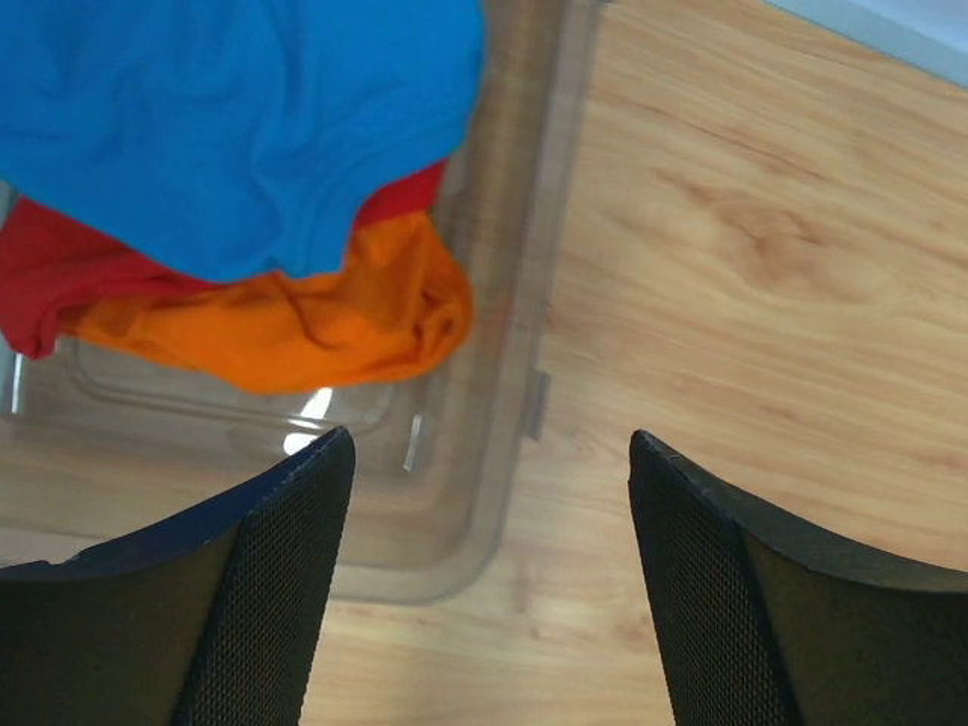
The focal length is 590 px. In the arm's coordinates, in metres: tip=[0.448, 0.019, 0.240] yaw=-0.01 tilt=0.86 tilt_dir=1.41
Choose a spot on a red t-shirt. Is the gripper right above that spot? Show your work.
Red t-shirt: at (46, 289)
Going straight down, the gripper lands at: (433, 396)
Gap right in the image ≈ -0.185 m
Gap up in the image ≈ 0.055 m
Image right, in the arm's axes = (cos(yaw), sin(yaw)) = (cos(-0.01), sin(-0.01)) = (1.000, -0.010)
Image up, in the arm's axes = (-sin(yaw), cos(yaw)) = (0.010, 1.000)
Move = gap right × image right + gap up × image up = -0.185 × (1.000, -0.010) + 0.055 × (0.010, 1.000) = (-0.184, 0.057) m
New position = tip + move = (0.448, 0.019) + (-0.184, 0.057) = (0.264, 0.076) m
Length of the move = √((-0.184)² + 0.057²) = 0.193 m
Lined up (within 0.02 m)? 0.193 ≥ 0.02, so no
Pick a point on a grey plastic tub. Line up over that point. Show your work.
Grey plastic tub: at (522, 273)
Going straight down, the gripper lands at: (433, 396)
Gap right in the image ≈ 0.038 m
Gap up in the image ≈ 0.065 m
Image right, in the arm's axes = (cos(yaw), sin(yaw)) = (cos(-0.01), sin(-0.01)) = (1.000, -0.010)
Image up, in the arm's axes = (-sin(yaw), cos(yaw)) = (0.010, 1.000)
Move = gap right × image right + gap up × image up = 0.038 × (1.000, -0.010) + 0.065 × (0.010, 1.000) = (0.039, 0.065) m
New position = tip + move = (0.448, 0.019) + (0.039, 0.065) = (0.487, 0.084) m
Length of the move = √(0.039² + 0.065²) = 0.076 m
Lined up before the move (within 0.02 m)? 0.076 ≥ 0.02, so no
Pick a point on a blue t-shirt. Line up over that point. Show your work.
Blue t-shirt: at (229, 136)
Going straight down, the gripper lands at: (433, 396)
Gap right in the image ≈ -0.095 m
Gap up in the image ≈ 0.119 m
Image right, in the arm's axes = (cos(yaw), sin(yaw)) = (cos(-0.01), sin(-0.01)) = (1.000, -0.010)
Image up, in the arm's axes = (-sin(yaw), cos(yaw)) = (0.010, 1.000)
Move = gap right × image right + gap up × image up = -0.095 × (1.000, -0.010) + 0.119 × (0.010, 1.000) = (-0.094, 0.120) m
New position = tip + move = (0.448, 0.019) + (-0.094, 0.120) = (0.354, 0.139) m
Length of the move = √((-0.094)² + 0.120²) = 0.152 m
Lined up before the move (within 0.02 m)? 0.152 ≥ 0.02, so no
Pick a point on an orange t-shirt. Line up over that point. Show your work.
Orange t-shirt: at (304, 318)
Going straight down, the gripper lands at: (433, 396)
Gap right in the image ≈ -0.071 m
Gap up in the image ≈ 0.044 m
Image right, in the arm's axes = (cos(yaw), sin(yaw)) = (cos(-0.01), sin(-0.01)) = (1.000, -0.010)
Image up, in the arm's axes = (-sin(yaw), cos(yaw)) = (0.010, 1.000)
Move = gap right × image right + gap up × image up = -0.071 × (1.000, -0.010) + 0.044 × (0.010, 1.000) = (-0.071, 0.045) m
New position = tip + move = (0.448, 0.019) + (-0.071, 0.045) = (0.377, 0.064) m
Length of the move = √((-0.071)² + 0.045²) = 0.084 m
Lined up before the move (within 0.02 m)? 0.084 ≥ 0.02, so no
